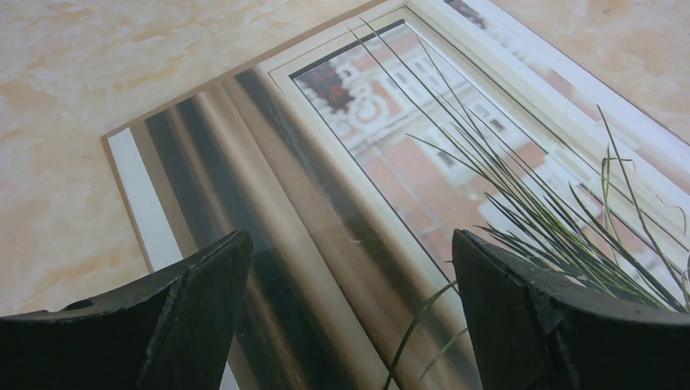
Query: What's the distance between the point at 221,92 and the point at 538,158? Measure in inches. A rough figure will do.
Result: It's about 9 inches.
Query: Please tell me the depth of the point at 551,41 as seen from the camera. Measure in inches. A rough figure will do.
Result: Somewhere near 10 inches.
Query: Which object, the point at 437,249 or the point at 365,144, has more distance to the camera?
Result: The farther one is the point at 365,144.
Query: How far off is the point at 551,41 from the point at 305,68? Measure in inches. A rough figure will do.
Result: The distance is about 7 inches.
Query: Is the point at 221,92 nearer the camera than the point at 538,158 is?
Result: no
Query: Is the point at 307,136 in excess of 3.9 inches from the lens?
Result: yes
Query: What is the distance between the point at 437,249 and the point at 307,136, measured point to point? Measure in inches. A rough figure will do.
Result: I get 4 inches.
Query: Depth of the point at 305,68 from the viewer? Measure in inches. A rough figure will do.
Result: About 10 inches.
